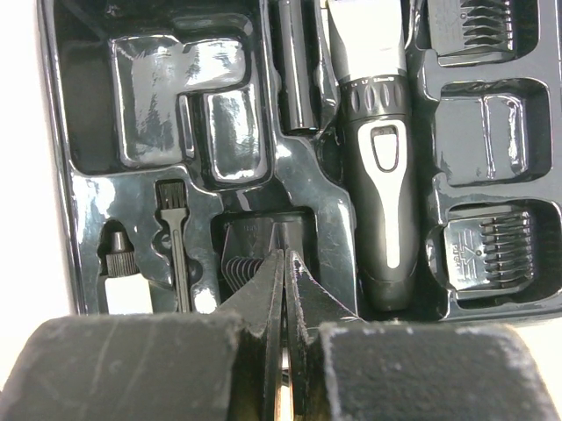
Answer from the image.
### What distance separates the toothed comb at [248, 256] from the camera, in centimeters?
Approximately 17.8 centimeters

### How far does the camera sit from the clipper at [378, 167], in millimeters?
Approximately 172 millimeters

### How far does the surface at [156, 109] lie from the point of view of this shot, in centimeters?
Approximately 20.8 centimeters

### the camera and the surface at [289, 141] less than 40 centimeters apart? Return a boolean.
True

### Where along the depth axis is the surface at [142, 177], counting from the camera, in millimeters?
Approximately 170 millimeters

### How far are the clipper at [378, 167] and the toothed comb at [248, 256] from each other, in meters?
Approximately 0.079 meters

